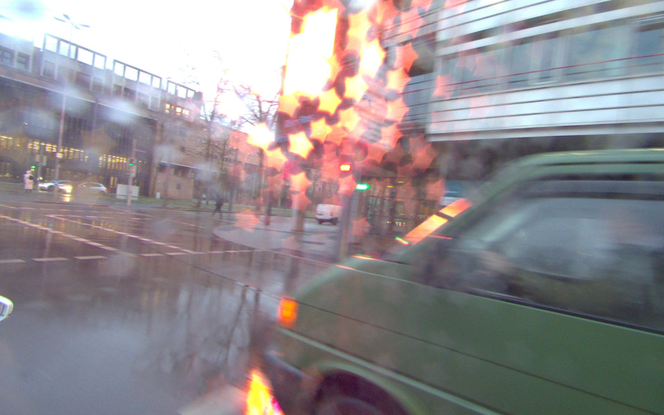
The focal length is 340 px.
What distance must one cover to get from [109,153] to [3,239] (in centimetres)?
5084

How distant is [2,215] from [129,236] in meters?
5.09

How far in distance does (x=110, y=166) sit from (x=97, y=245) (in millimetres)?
50773

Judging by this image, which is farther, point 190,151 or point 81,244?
point 190,151

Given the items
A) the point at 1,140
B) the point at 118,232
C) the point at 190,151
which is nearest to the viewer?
the point at 118,232

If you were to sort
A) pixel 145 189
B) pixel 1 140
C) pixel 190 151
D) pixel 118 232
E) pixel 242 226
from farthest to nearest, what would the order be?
pixel 190 151
pixel 145 189
pixel 1 140
pixel 242 226
pixel 118 232

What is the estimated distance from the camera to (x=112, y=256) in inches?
300

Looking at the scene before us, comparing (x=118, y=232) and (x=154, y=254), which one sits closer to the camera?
(x=154, y=254)

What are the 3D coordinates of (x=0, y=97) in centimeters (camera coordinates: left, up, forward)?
(4069, 1412, 4175)

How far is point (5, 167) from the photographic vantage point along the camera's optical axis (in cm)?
4246

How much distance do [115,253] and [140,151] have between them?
19658 millimetres

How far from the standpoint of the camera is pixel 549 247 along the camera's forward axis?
1.29m

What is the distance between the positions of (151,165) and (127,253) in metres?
57.8

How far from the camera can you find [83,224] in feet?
42.1

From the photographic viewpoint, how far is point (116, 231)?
474 inches

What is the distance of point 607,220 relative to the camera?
1.34m

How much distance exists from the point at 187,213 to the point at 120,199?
13.8 metres

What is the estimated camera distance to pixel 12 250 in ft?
22.8

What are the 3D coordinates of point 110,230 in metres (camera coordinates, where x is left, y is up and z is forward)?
(7.87, -0.47, 12.02)

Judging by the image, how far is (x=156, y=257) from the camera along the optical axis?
8284 mm

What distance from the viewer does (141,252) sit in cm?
883

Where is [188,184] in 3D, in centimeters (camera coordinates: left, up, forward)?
(2725, 579, 6407)

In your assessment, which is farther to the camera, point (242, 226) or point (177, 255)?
point (242, 226)
